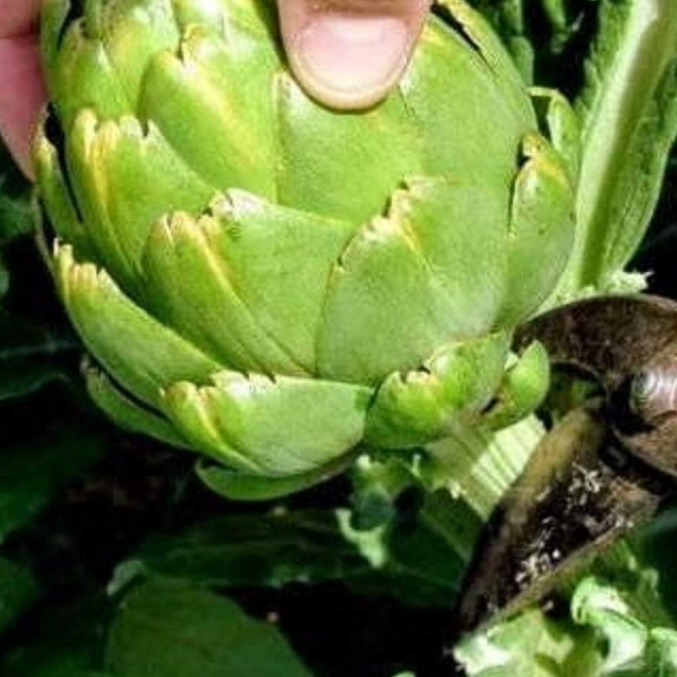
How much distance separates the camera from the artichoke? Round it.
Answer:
approx. 56 cm
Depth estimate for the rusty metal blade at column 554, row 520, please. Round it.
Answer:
approx. 61 cm
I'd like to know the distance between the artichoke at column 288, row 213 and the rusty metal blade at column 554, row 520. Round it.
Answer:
approx. 8 cm
